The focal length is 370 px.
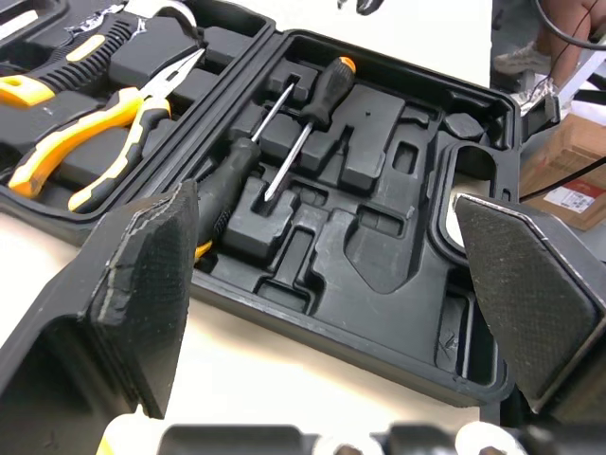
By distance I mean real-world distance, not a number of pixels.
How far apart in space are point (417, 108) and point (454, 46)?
17.0 cm

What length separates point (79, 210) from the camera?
187 millimetres

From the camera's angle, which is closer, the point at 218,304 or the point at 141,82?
the point at 218,304

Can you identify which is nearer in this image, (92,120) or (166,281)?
(166,281)

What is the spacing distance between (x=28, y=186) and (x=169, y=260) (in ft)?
0.538

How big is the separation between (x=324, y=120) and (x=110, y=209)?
0.142m

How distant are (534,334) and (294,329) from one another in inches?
4.38

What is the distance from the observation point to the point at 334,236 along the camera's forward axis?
202 millimetres

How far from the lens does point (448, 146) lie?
0.250 m

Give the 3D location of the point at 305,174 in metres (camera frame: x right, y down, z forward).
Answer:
(0.001, -0.033, 0.234)

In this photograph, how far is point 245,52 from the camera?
0.271m

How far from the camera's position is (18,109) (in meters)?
0.210

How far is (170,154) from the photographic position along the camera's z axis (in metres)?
0.212

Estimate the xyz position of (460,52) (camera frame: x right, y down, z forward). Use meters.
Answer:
(0.170, -0.188, 0.399)

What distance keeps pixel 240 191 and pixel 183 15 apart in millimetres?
173

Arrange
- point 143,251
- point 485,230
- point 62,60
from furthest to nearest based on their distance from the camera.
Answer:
1. point 62,60
2. point 485,230
3. point 143,251

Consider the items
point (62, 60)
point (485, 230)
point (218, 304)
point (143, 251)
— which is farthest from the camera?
point (62, 60)

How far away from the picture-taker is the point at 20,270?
193mm

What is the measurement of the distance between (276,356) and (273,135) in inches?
5.41

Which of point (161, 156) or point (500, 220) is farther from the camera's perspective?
point (161, 156)

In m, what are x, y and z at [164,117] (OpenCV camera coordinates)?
(-0.086, -0.068, 0.230)

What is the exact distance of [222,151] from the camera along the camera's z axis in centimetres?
23.2

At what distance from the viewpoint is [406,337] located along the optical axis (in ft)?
0.561
